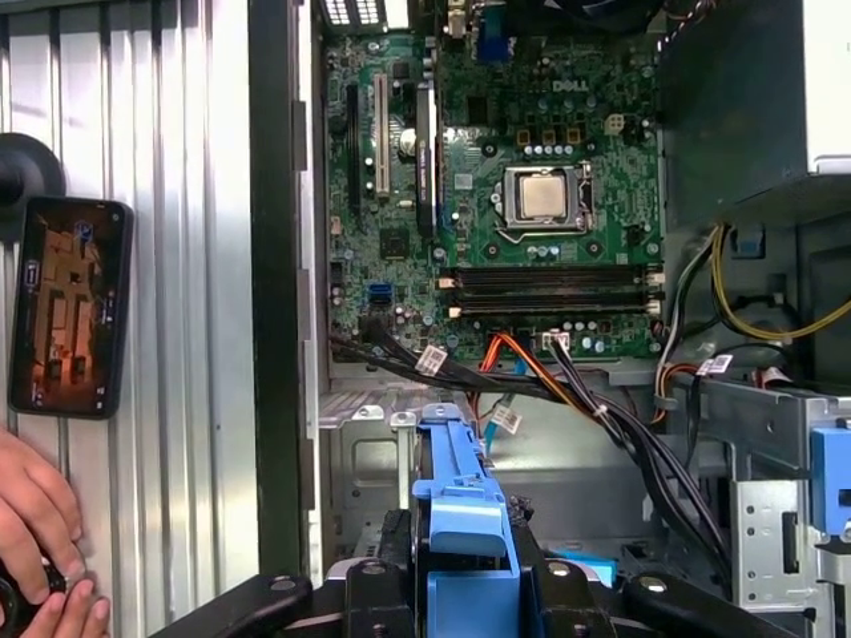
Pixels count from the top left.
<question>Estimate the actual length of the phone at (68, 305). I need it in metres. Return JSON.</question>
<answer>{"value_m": 0.165}</answer>
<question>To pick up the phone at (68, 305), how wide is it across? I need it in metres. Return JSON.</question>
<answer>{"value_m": 0.084}</answer>
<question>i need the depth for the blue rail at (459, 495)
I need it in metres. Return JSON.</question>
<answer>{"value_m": 0.134}</answer>
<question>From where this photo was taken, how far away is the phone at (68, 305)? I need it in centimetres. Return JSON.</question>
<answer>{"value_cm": 39.2}</answer>
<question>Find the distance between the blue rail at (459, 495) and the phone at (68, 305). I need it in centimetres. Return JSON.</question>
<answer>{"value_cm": 38.4}</answer>
